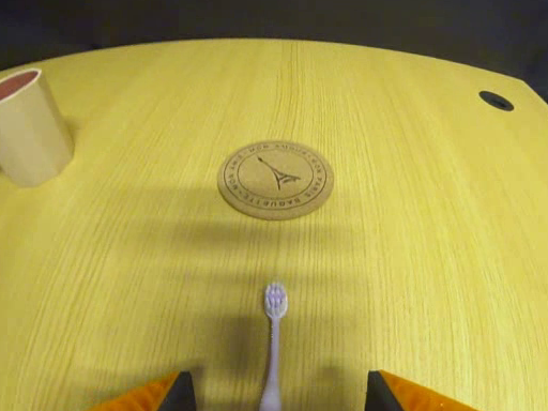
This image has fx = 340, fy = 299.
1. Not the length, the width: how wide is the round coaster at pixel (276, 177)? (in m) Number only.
0.092
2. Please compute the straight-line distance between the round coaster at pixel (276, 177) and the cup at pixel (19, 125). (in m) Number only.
0.218
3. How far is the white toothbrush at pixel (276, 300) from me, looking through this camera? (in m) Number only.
0.197
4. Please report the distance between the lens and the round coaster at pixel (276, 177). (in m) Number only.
0.276
